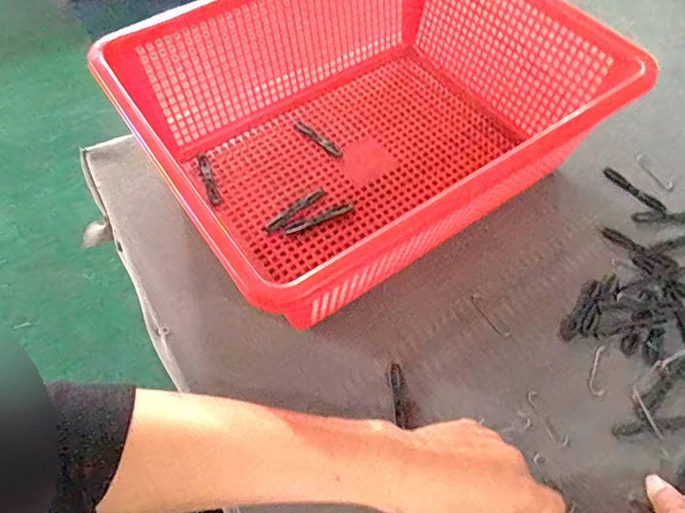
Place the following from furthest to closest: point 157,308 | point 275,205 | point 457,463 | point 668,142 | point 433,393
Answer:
1. point 668,142
2. point 275,205
3. point 157,308
4. point 433,393
5. point 457,463

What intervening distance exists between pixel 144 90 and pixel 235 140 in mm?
102

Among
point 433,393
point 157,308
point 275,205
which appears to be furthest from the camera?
point 275,205

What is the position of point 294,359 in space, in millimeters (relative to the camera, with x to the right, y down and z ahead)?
(-38, 83, 404)

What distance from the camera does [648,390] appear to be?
0.39 meters

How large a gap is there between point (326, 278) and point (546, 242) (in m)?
0.26

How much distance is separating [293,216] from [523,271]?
0.716 feet

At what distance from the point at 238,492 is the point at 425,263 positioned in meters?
0.25

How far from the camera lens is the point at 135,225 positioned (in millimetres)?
475

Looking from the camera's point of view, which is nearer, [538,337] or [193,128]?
[538,337]

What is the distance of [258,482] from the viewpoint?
26.6cm

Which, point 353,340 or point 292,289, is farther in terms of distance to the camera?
point 353,340

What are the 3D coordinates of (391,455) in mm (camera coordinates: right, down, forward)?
(28, 113, 284)

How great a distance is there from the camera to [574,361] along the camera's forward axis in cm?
40.4

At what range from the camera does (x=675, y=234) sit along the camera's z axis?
0.47 meters

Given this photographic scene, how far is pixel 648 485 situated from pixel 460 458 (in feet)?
0.54

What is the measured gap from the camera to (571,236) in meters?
0.47

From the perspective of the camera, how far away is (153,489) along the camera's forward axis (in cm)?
25.5

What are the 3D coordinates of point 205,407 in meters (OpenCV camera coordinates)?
(-0.078, 0.086, 0.285)

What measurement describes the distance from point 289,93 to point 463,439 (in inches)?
16.29

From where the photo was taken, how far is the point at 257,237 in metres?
0.47

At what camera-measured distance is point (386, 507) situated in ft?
0.92
